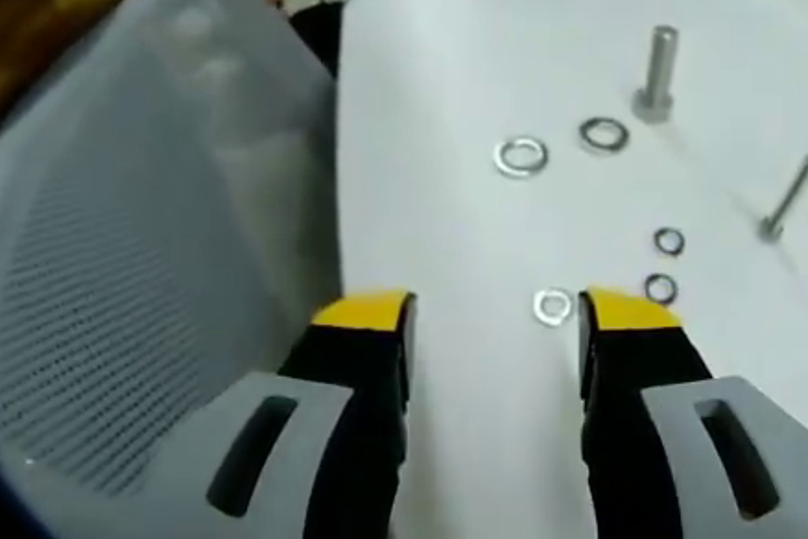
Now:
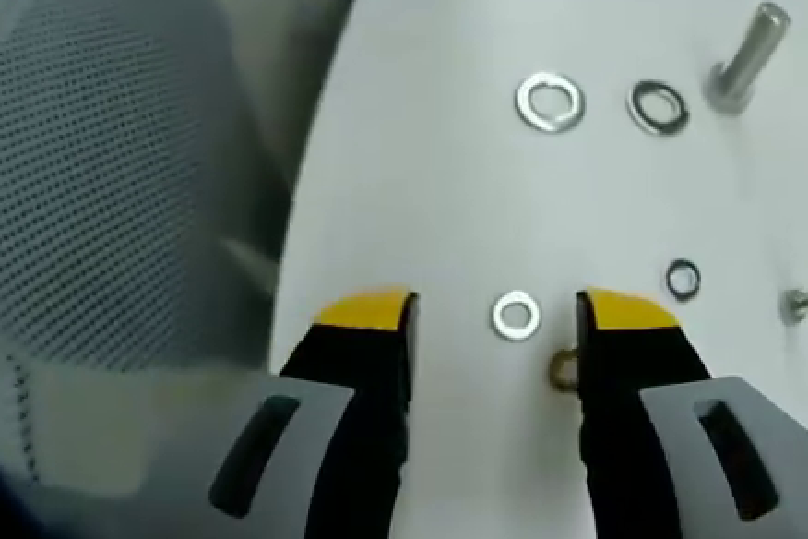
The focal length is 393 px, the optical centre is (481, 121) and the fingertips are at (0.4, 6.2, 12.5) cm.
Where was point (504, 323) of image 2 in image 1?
[544, 314]
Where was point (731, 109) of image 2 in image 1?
[660, 116]
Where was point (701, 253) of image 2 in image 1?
[675, 220]
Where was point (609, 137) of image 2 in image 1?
[572, 167]
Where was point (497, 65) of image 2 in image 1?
[466, 141]
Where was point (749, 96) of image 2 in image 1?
[671, 101]
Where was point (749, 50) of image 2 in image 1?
[657, 67]
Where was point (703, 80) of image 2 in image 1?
[630, 103]
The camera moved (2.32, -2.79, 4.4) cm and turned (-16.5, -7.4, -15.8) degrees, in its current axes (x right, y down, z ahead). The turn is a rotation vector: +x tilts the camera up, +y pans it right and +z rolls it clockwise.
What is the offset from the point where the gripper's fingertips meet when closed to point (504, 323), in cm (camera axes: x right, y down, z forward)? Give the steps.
In image 1: (544, 314)
Lens distortion: large, but it mostly cancels out here
With the camera's turn undone = (544, 314) rotated by (16.5, 7.4, 15.8) degrees = (552, 207)
Shift in y = 207 - 323 = -116 px
Pixels from centre = 207 - 121 = 86 px
Depth = (focal length * move down - pixels from centre * move ahead) / shift = (393 * (-2.79) - 86 * 4.4) / (-116) = (-1096.47 - 378.4) / (-116) = -1474.87 / (-116) = 12.7 cm
Right of the camera: about 0.8 cm
Down from the camera: about 7.2 cm
Offset = (right, down, depth) - fingertips = (0.8, 7.2, 12.7) - (0.4, 6.2, 12.5) = (0.4, 1.0, 0.2) cm
Between the fingers? maybe
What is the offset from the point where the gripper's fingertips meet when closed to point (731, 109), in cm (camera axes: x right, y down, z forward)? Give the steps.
In image 1: (660, 116)
Lens distortion: too large to triangulate
Depth by eye: about 19.1 cm
Right of the camera: about 14.3 cm
Down from the camera: about -0.7 cm
Offset = (right, down, depth) - fingertips = (14.3, -0.7, 19.1) - (0.4, 6.2, 12.5) = (13.9, -6.9, 6.6) cm
Between the fingers? no
